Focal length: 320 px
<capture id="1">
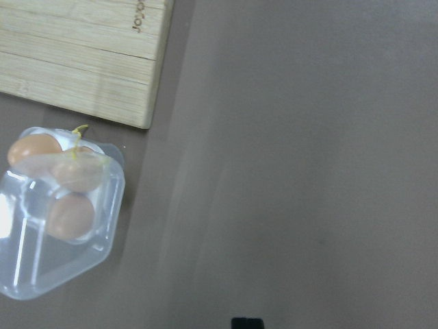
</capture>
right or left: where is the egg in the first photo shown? left
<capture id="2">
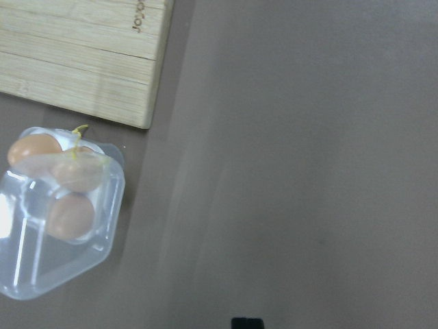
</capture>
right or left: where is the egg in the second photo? left
